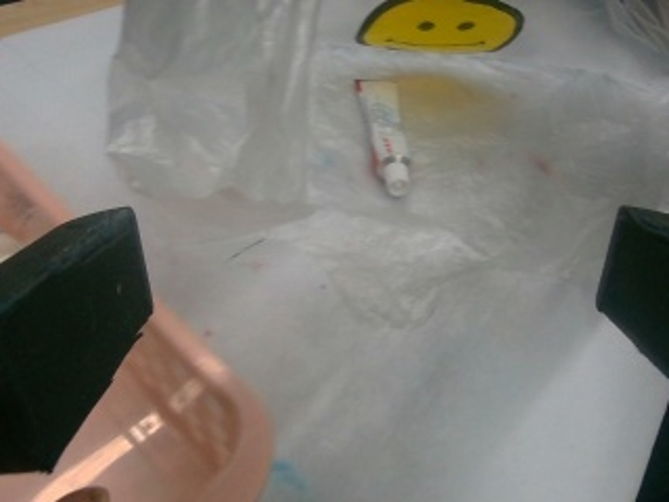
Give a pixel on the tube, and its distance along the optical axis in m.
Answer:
(383, 134), 0.296 m

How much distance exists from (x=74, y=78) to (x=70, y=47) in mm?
47

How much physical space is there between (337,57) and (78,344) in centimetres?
35.8

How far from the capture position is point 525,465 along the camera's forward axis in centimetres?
18.3

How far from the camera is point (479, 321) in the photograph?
22.6 centimetres

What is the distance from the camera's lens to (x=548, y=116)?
34.9 centimetres

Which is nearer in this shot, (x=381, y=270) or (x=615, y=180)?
(x=381, y=270)

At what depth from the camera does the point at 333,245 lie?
0.249 metres

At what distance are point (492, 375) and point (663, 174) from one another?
22.3 cm

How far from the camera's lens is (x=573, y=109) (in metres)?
0.355

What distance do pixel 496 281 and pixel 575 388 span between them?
0.213 ft

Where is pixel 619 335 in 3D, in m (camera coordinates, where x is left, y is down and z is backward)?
(-0.147, 0.044, -0.227)

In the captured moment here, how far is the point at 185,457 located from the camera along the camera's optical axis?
0.571 ft

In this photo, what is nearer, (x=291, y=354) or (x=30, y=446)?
(x=30, y=446)

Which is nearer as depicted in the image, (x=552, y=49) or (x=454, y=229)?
(x=454, y=229)

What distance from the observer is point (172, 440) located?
0.177 meters

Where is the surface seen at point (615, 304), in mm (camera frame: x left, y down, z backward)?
(-51, 10, -81)

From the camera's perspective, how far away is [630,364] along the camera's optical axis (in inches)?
8.52
